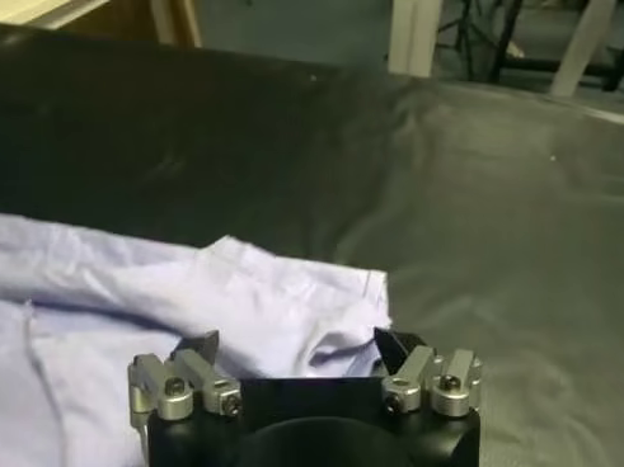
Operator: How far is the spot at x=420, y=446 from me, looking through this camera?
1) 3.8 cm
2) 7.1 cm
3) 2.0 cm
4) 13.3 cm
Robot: 4
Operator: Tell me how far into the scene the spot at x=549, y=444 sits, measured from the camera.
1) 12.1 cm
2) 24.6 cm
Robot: 2
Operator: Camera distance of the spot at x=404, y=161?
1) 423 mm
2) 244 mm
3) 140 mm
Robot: 1
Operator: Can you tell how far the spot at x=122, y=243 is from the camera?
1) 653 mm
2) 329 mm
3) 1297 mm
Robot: 2
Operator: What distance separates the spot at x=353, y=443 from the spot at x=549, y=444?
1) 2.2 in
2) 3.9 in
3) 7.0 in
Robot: 3
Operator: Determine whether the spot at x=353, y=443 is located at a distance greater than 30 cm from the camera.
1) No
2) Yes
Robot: 1
